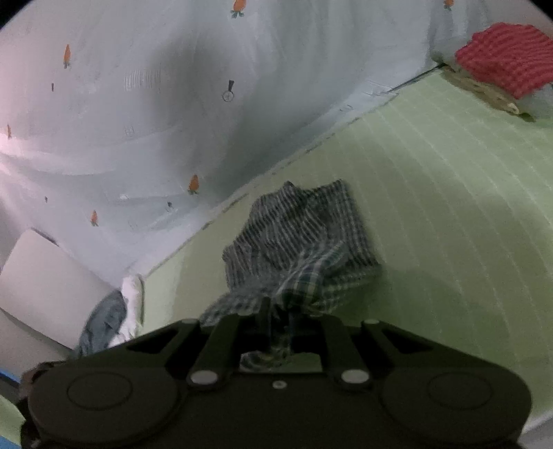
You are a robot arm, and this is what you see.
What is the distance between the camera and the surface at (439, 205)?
Approximately 30.9 cm.
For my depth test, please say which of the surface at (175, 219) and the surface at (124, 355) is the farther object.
The surface at (175, 219).
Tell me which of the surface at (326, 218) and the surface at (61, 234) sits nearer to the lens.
The surface at (326, 218).
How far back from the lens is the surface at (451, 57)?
Approximately 35.0 cm.
